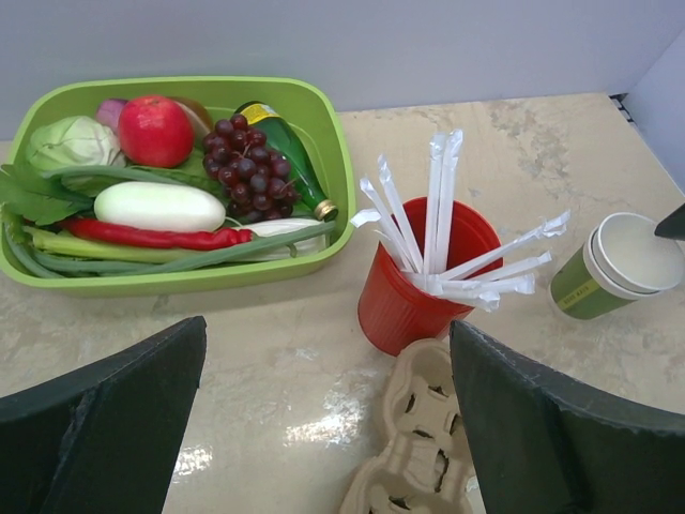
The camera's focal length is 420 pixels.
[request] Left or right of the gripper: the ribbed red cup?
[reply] right
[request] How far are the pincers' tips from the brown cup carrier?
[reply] 23.9 cm
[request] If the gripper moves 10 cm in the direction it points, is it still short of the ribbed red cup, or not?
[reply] yes
